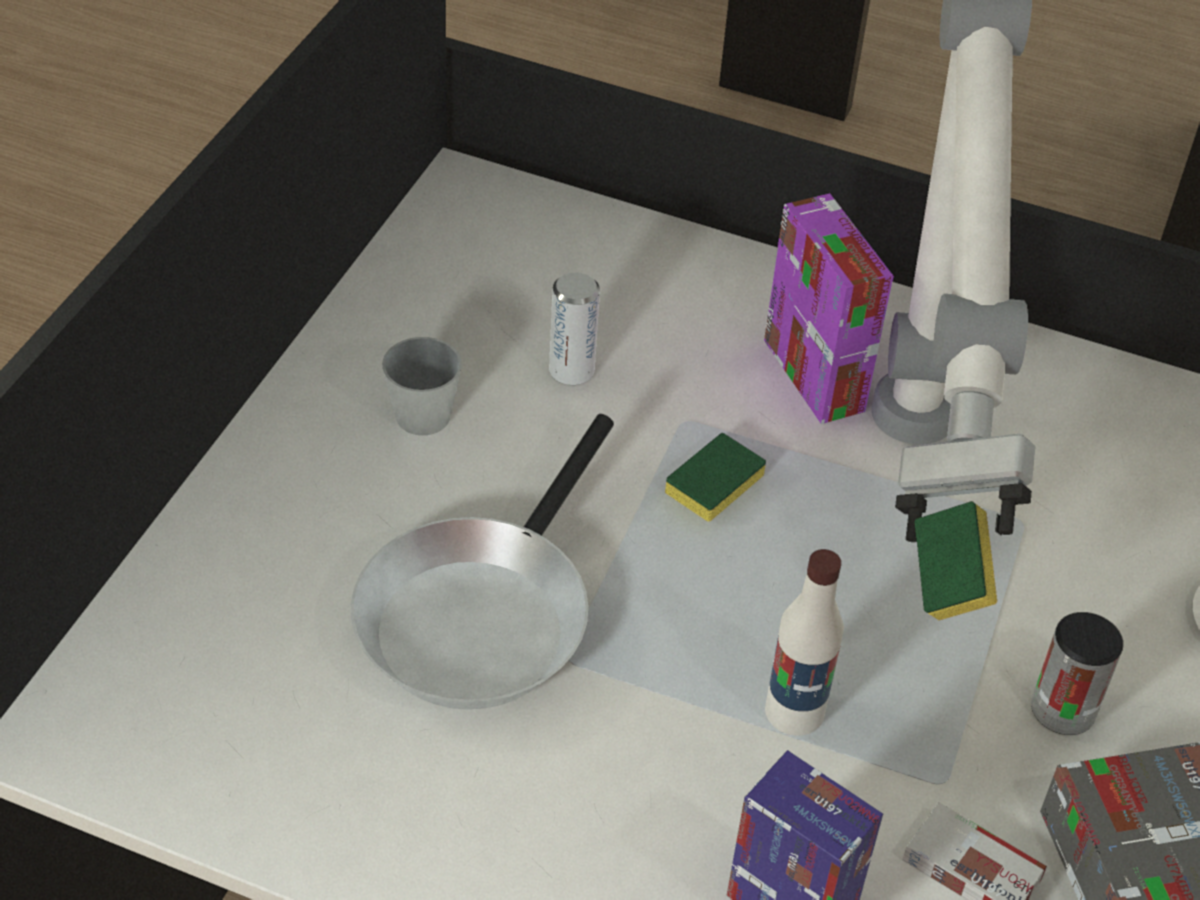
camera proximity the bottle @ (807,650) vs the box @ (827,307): the bottle
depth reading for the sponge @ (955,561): 6.1 ft
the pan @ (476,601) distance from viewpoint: 6.8 ft
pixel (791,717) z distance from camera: 6.4 ft
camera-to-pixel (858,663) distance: 6.7 ft
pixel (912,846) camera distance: 6.1 ft
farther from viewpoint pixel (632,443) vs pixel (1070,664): pixel (632,443)
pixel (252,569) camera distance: 6.8 ft
